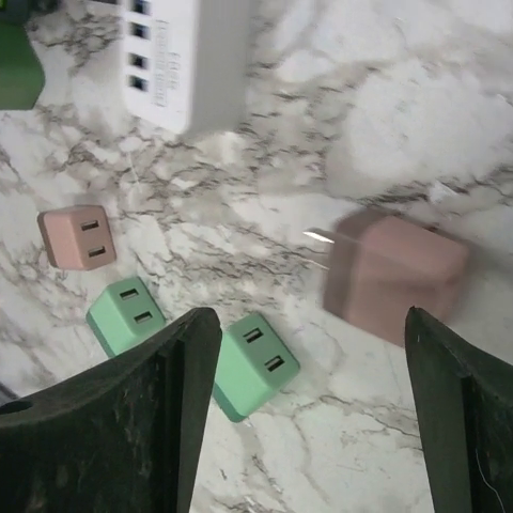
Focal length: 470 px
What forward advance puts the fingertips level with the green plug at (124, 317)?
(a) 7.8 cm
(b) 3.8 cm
(a)
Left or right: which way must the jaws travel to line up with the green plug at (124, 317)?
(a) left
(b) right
(a)
